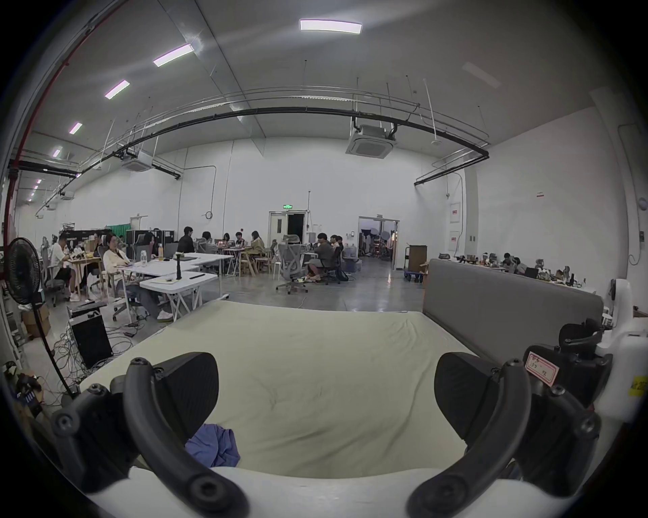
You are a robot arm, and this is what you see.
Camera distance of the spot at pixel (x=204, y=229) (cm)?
711.1 centimetres

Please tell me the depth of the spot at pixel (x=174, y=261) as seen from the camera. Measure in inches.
79.8 inches

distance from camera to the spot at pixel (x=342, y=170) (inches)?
282.5 inches

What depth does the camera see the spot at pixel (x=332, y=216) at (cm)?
736.4 centimetres

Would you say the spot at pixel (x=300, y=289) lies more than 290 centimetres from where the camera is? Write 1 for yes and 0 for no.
1

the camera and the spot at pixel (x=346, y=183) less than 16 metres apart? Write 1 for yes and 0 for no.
1

